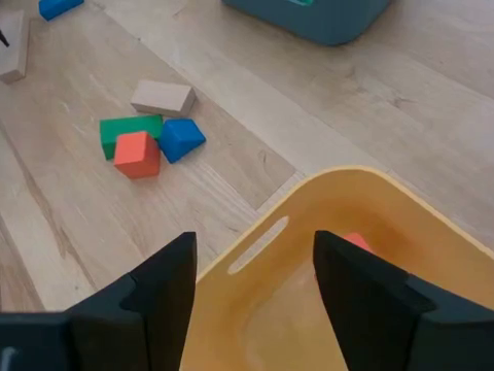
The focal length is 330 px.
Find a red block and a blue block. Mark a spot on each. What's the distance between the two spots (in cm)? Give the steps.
Red block: at (136, 160), depth ~ 28.2 cm
Blue block: at (182, 138), depth ~ 29.1 cm
Gap in the image plane ~ 4.3 cm
Depth gap = 29.1 - 28.2 = 0.9 cm
Total distance = sqrt(gap in the image plane**2 + depth gap**2) = sqrt(4.3**2 + 0.9**2) = 4.4 cm
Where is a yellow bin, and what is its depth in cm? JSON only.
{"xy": [259, 330], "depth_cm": 22.9}
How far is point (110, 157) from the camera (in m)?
0.32
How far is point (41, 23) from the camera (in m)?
0.46
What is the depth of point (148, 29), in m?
0.39
